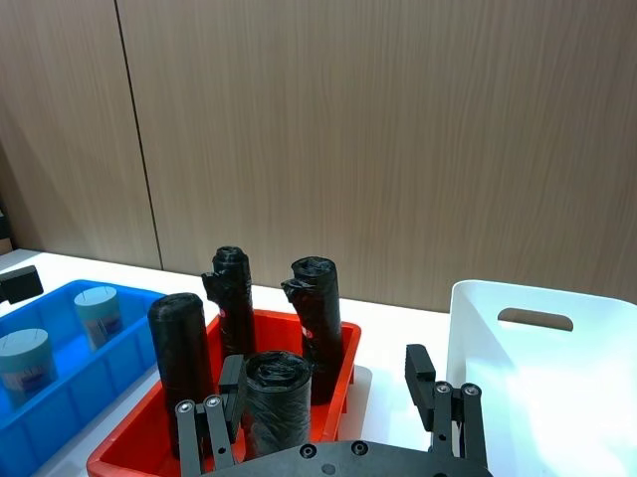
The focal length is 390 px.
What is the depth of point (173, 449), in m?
0.365
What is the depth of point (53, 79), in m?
0.671
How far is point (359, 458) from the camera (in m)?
0.098
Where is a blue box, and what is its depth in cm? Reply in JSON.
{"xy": [92, 377], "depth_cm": 40.3}
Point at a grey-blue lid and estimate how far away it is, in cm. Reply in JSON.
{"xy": [25, 348], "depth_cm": 39.6}
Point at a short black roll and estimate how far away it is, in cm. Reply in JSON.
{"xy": [175, 317], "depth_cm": 31.2}
